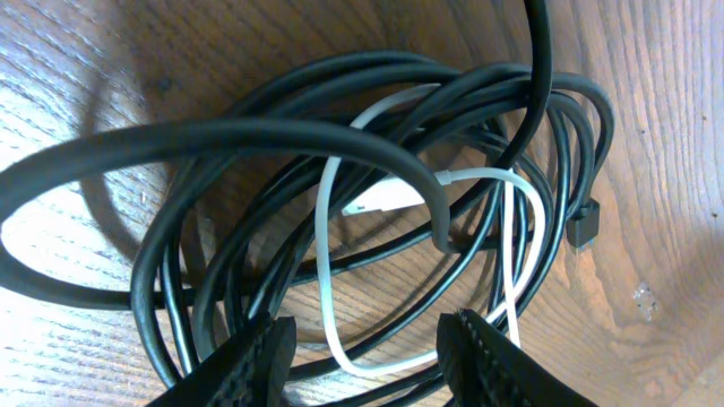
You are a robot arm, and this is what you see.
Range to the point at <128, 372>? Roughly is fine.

Roughly 11 cm.

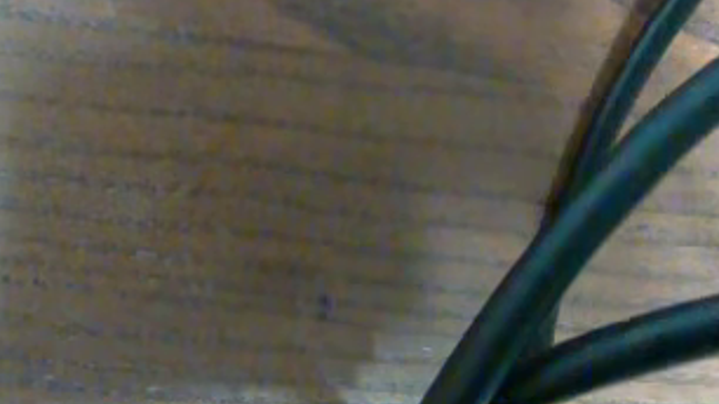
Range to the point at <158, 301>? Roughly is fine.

Roughly 10 cm.

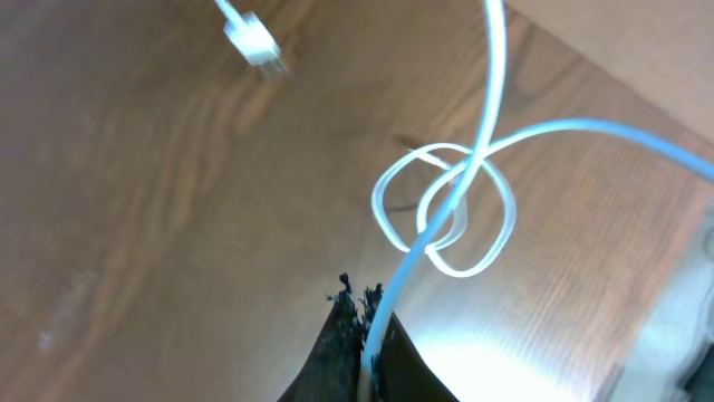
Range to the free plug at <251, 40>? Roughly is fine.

Roughly 37 cm.

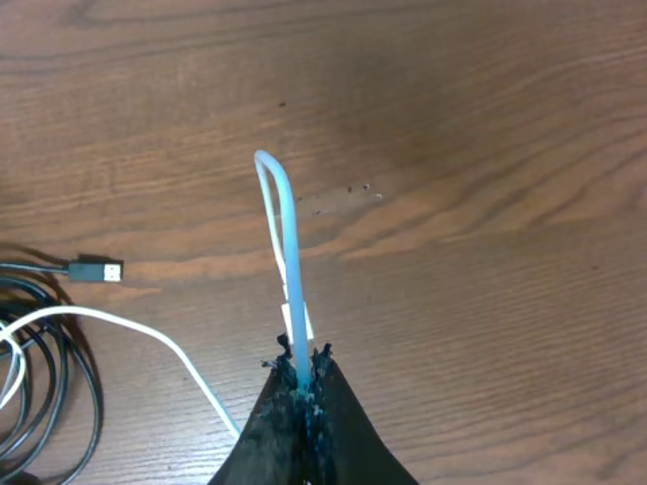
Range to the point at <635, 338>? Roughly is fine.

Roughly 33 cm.

